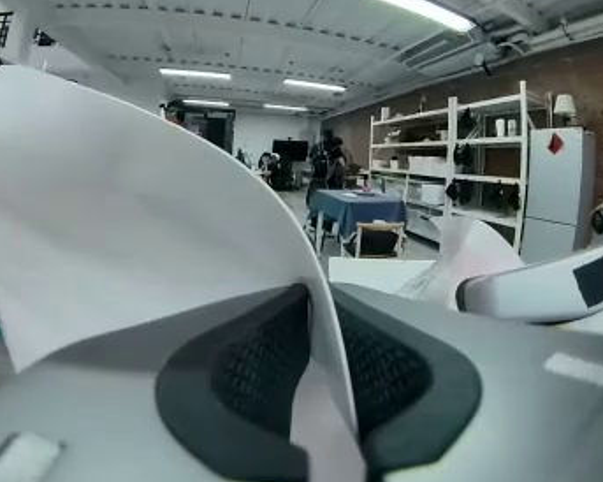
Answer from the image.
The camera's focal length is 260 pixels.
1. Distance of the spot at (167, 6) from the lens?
Approximately 201.6 cm
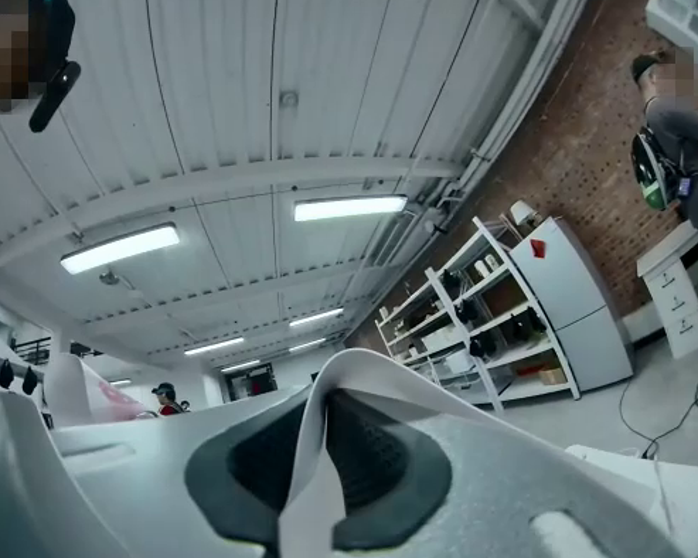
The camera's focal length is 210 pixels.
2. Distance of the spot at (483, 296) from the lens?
Approximately 266.1 cm
